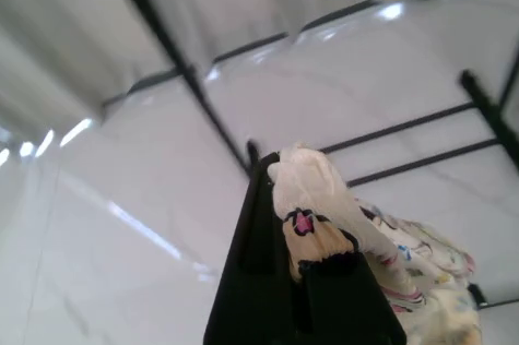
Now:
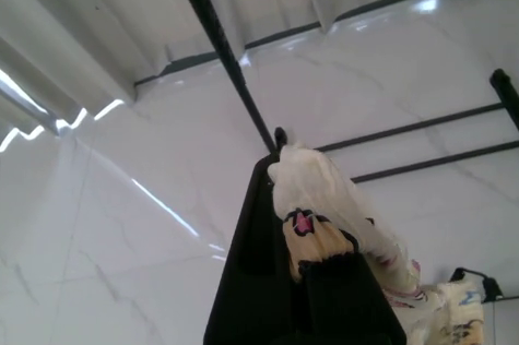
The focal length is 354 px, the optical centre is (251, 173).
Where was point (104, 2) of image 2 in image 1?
[64, 22]
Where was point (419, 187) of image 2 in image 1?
[395, 192]
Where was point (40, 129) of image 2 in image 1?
[6, 154]
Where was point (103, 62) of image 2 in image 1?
[66, 83]
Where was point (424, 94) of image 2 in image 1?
[394, 98]
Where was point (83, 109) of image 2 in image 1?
[50, 132]
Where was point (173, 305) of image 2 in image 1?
[147, 335]
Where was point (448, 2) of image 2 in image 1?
[412, 7]
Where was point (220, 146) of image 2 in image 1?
[191, 163]
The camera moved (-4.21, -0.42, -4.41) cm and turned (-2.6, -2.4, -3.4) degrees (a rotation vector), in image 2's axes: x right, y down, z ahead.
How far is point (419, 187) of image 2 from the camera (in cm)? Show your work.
Same point in image 1: (395, 192)
Lens distortion: small
Corrected for the turn = (395, 192) rotated by (2.6, 2.4, 3.4) degrees = (411, 185)
Shift in x = 411 - 419 = -8 px, too small to triangulate
Depth ≈ 103.6 cm
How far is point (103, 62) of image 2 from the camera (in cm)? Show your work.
Same point in image 1: (66, 83)
Lens distortion: small
Corrected for the turn = (66, 83) rotated by (2.6, 2.4, 3.4) degrees = (88, 57)
Shift in x = 88 - 103 = -15 px
Pixels from centre = 88 - 251 = -163 px
Depth = (focal length × move right - pixels from centre × move ahead) / shift = (354 × (-4.21) - (-163) × (-4.41)) / (-15) = (-1490.34 - 718.83) / (-15) = -2209.17 / (-15) = 147.3 cm
